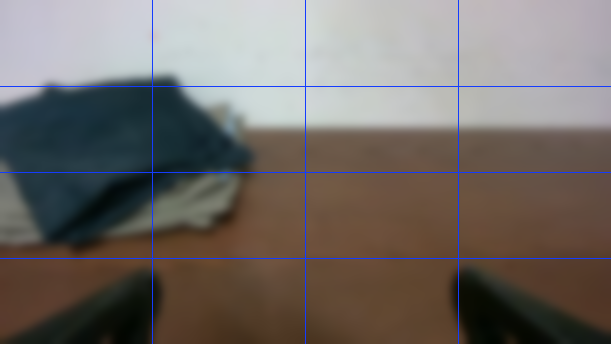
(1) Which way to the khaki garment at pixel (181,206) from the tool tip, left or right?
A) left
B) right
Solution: A
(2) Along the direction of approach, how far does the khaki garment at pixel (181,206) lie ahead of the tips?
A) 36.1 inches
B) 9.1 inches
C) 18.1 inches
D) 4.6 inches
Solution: B
